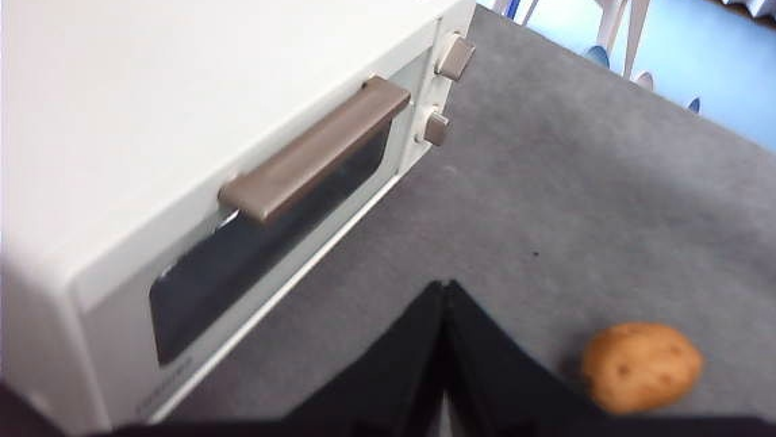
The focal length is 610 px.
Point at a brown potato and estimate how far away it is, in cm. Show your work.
Position in the image: (641, 365)
Opposite edges: (583, 374), (702, 356)
Size in the image = sqrt((702 - 583)**2 + (374 - 356)**2) = 120 px
Physical size ~ 9.3 cm
Depth = focal length * physical size / size in the image = 610 * 9.3 / 120 = 47.3 cm
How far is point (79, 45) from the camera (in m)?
0.317
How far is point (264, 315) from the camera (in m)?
0.461
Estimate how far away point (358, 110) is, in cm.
35.6
